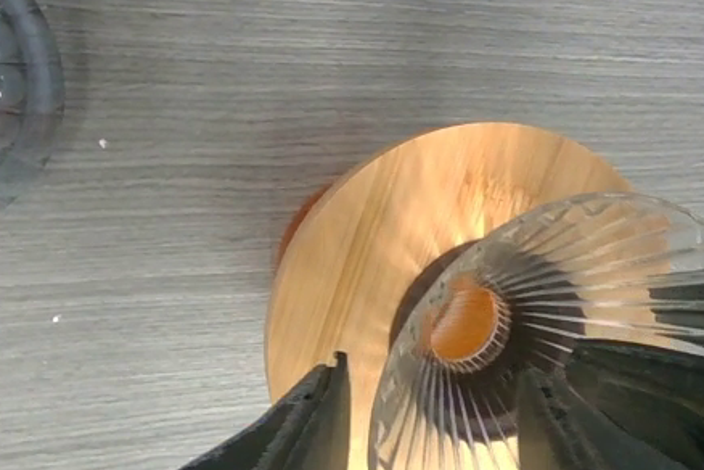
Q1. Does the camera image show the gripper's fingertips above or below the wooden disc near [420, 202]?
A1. below

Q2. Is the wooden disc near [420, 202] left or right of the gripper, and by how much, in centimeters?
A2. left: 0.4

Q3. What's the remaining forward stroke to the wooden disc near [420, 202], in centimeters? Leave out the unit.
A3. 4.9

